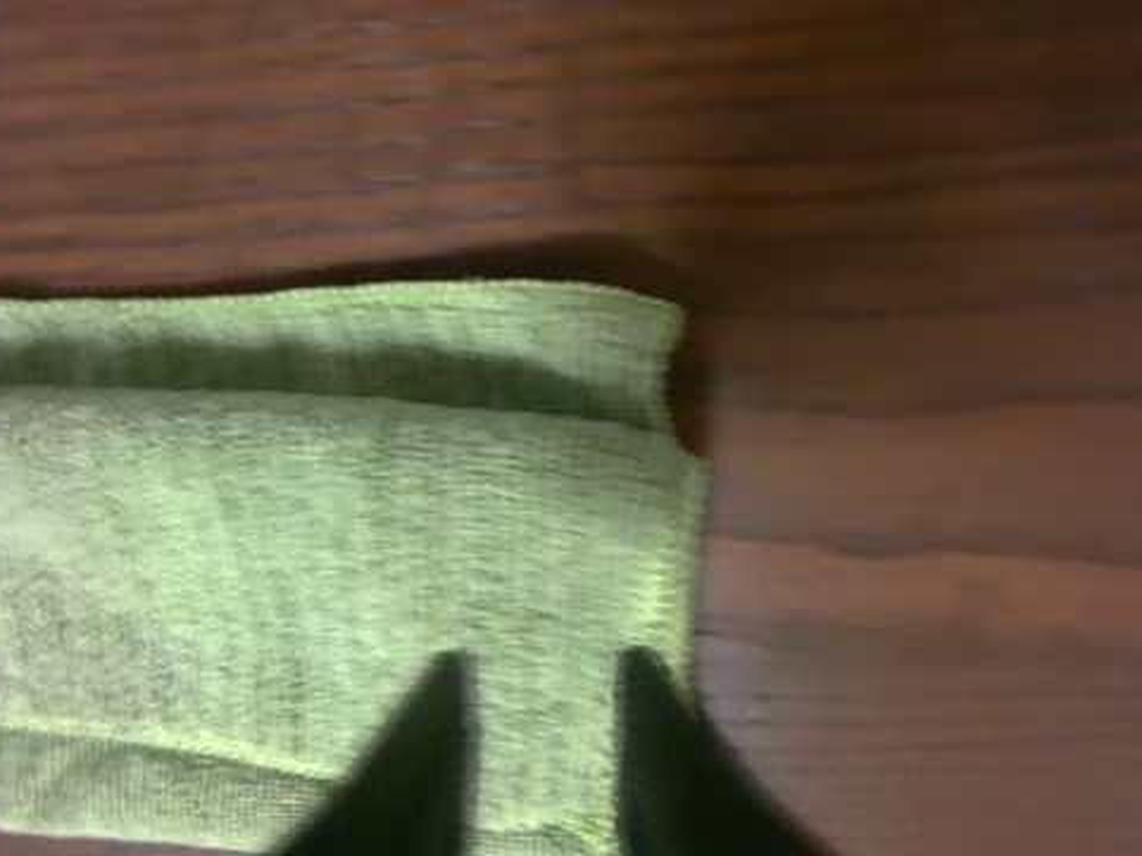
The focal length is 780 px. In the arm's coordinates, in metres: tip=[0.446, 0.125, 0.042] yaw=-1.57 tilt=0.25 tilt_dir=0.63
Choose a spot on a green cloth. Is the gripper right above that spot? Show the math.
Green cloth: at (158, 512)
Spot straight below the gripper: (565, 595)
Offset right in the image ~ -0.072 m
Offset up in the image ~ 0.009 m
Image right, in the arm's axes = (cos(yaw), sin(yaw)) = (cos(-1.57), sin(-1.57)) = (0.001, -1.000)
Image up, in the arm's axes = (-sin(yaw), cos(yaw)) = (1.000, 0.001)
Move = offset right * image right + offset up * image up = -0.072 * (0.001, -1.000) + 0.009 * (1.000, 0.001) = (0.009, 0.072) m
Goal = tip + move = (0.446, 0.125) + (0.009, 0.072) = (0.455, 0.197) m
Length of the move = sqrt(0.009**2 + 0.072**2) = 0.073 m
Lined up (within 0.02 m)? 0.073 >= 0.02, so no
